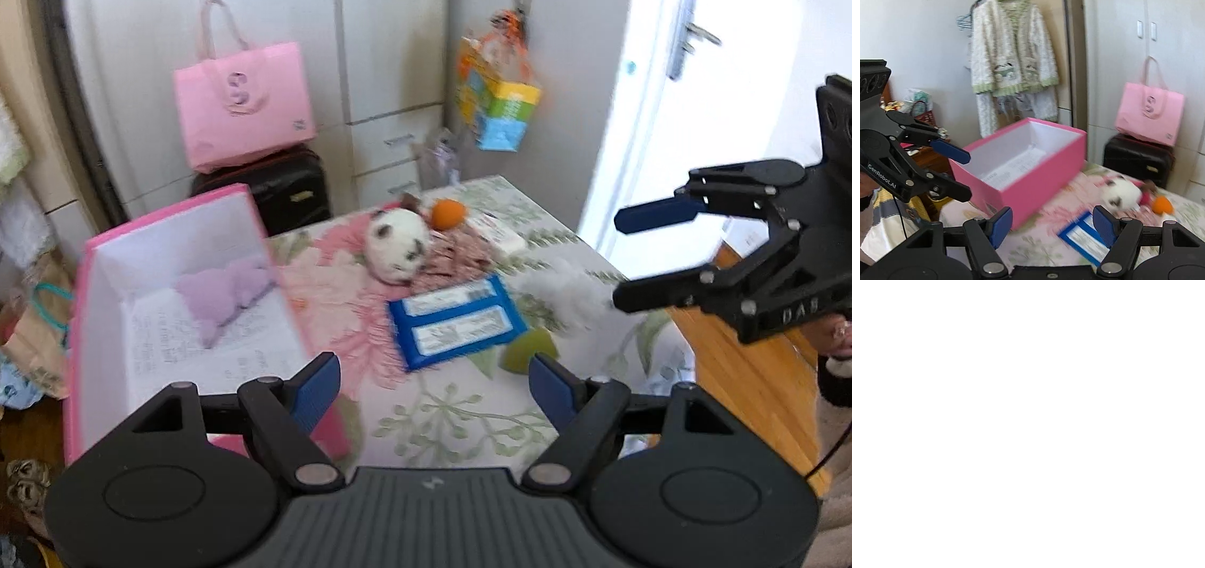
Given the white panda-like plush at (1122,194) and the knitted cardigan at (1012,53), the farther one from the lens is the knitted cardigan.
The 3D distance between the orange ball at (1162,204) and the blue packet at (1085,237) comes to one hundred eighty-four millimetres.
Measured from the camera, the closer of the pink box at (1038,181) and the blue packet at (1085,237) is the blue packet.
Between the spot at (997,236) and the orange ball at (1162,204), the more distant from the lens is the orange ball at (1162,204).
From the viewpoint of this photo, the spot at (891,104) is one thousand one hundred thirty-nine millimetres away.
From the viewpoint of this photo, the spot at (911,240) is sixty-four millimetres away.
Looking at the spot at (1170,205) and the spot at (1022,44), the one further back is the spot at (1022,44).
Between the knitted cardigan at (1012,53) and the pink box at (1038,181), the distance is nine hundred thirty-two millimetres.
